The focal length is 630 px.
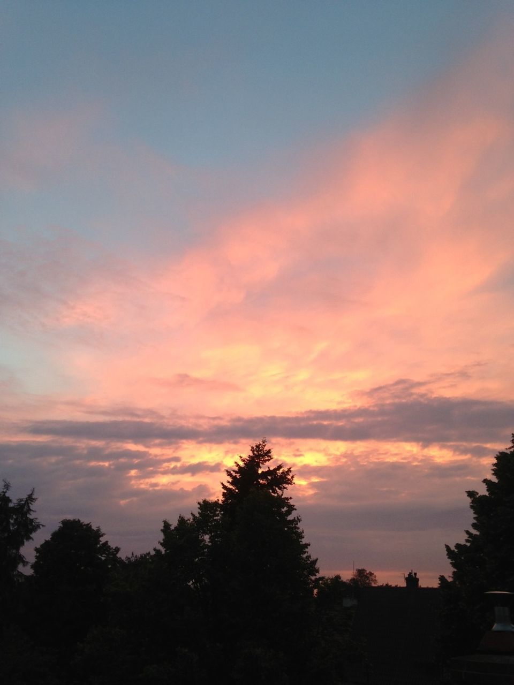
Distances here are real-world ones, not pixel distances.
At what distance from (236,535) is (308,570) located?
3.89 meters

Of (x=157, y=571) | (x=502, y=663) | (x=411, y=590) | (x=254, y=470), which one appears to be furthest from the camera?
(x=411, y=590)

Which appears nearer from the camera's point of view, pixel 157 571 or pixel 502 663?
pixel 502 663

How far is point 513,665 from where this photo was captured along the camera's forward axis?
10547 mm

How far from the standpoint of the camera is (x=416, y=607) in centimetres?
5712

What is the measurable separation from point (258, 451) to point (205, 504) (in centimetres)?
1893

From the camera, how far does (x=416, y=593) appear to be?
5909cm

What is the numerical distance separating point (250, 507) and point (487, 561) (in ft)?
40.0

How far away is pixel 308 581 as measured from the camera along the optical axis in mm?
30562

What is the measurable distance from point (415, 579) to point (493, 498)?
4392cm

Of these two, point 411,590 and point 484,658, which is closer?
point 484,658

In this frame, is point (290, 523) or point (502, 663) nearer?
point (502, 663)

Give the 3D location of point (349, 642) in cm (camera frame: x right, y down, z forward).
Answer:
(464, 1509, 3155)

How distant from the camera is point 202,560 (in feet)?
99.1

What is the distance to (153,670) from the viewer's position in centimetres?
2562

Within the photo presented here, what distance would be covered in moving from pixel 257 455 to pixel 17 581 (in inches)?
1091

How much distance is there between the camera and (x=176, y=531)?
3086cm

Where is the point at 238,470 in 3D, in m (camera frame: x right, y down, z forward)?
(-1.49, 10.33, 50.75)

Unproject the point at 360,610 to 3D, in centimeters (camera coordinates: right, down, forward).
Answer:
(970, 2521, 5903)

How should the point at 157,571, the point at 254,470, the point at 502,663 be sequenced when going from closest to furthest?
the point at 502,663
the point at 157,571
the point at 254,470

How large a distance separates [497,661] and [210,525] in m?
22.2

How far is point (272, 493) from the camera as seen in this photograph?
48.9 meters

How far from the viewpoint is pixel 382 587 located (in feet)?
204
